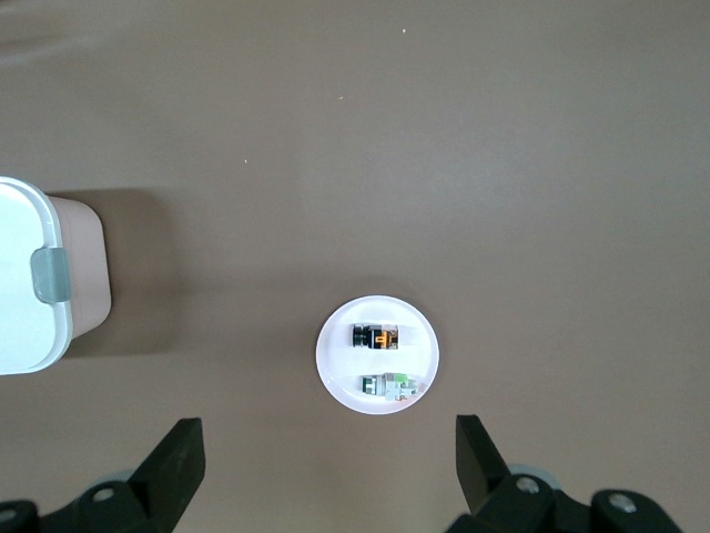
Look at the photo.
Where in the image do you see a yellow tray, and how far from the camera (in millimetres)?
No yellow tray in this image
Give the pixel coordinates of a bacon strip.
No bacon strip in this image
